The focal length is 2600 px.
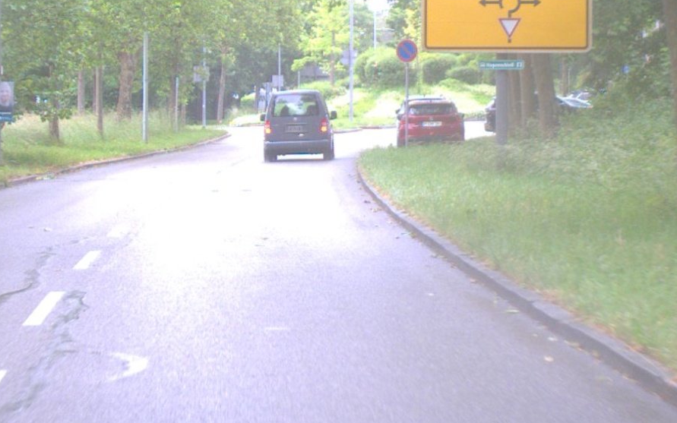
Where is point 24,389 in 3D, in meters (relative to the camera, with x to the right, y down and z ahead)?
(-1.68, 0.95, 13.94)

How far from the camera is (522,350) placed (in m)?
16.7

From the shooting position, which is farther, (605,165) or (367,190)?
(367,190)

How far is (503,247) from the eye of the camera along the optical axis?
2449cm

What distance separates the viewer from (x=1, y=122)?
62145 millimetres

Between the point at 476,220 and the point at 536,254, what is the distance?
580cm

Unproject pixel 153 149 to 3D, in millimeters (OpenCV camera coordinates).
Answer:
(-5614, -1871, 79041)

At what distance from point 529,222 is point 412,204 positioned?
8118mm

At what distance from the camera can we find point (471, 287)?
71.8ft

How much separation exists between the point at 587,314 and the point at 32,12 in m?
41.8

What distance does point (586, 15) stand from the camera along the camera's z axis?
42368mm

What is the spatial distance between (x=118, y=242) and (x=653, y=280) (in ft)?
33.0

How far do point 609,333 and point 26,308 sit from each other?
476 cm

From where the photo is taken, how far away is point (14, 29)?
62.7 metres

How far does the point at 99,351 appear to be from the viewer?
15973 mm

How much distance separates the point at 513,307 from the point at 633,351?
427 centimetres

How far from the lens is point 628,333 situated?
54.6 feet

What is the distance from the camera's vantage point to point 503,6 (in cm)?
4249

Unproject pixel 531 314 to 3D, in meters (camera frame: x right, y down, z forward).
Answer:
(1.42, 0.75, 19.21)
